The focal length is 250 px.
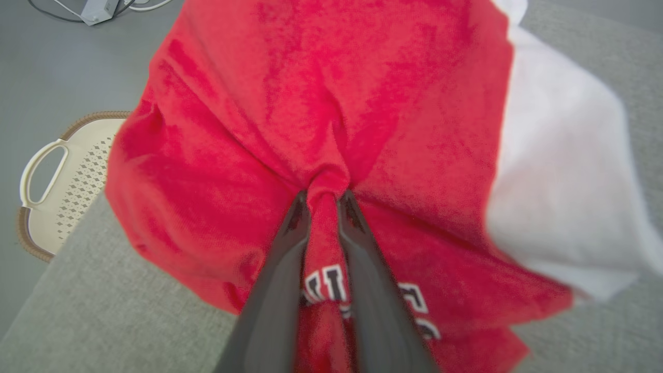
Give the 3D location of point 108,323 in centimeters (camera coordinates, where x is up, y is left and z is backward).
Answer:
(-4.7, 8.4, -8.8)

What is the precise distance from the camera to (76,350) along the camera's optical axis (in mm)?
85

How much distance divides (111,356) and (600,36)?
0.810 ft

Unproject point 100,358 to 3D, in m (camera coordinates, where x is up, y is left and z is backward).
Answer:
(-0.058, 0.083, -0.083)

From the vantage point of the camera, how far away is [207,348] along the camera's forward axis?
3.28 inches

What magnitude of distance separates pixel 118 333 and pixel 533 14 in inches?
8.91

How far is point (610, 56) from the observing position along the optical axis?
0.106m

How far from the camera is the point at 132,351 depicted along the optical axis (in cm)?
8.4

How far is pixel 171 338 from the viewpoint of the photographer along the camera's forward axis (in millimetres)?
85

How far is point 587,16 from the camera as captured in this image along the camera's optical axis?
0.115 metres

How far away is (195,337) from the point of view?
85 mm

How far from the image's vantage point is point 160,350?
0.083 meters

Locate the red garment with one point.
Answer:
(363, 104)
